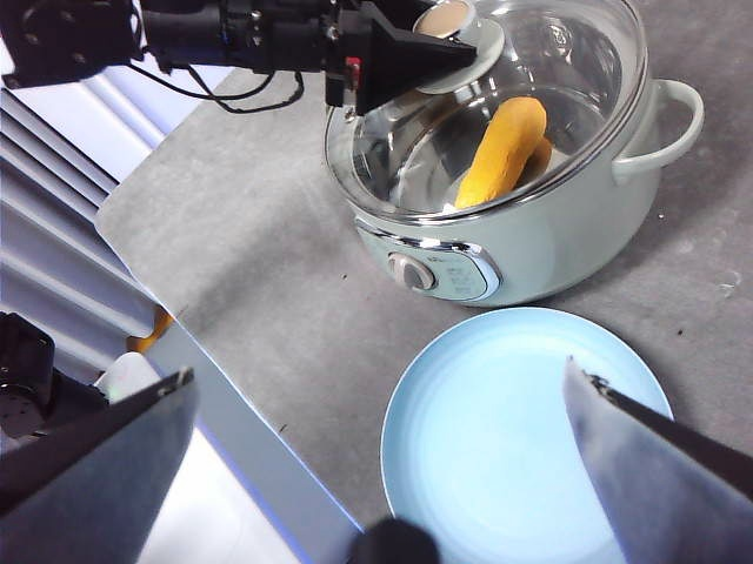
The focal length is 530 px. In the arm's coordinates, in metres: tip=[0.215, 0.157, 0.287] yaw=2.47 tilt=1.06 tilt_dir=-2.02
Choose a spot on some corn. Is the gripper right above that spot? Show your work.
Corn: pixel (506, 152)
Going straight down, the gripper lands: below the picture
Error right in the picture: about 0.035 m
Error up in the picture: about 0.272 m
Picture right, in the arm's axes = (cos(yaw), sin(yaw)) = (cos(2.47), sin(2.47)) = (-0.783, 0.622)
Picture up, in the arm's axes = (-sin(yaw), cos(yaw)) = (-0.622, -0.783)
Move = error right * picture right + error up * picture up = 0.035 * (-0.783, 0.622) + 0.272 * (-0.622, -0.783) = (-0.197, -0.191) m
New position = tip + move = (0.215, 0.157) + (-0.197, -0.191) = (0.018, -0.034) m
Length of the move = sqrt((-0.197)^2 + (-0.191)^2) = 0.274 m
Lined up (within 0.02 m)? 0.274 >= 0.02, so no
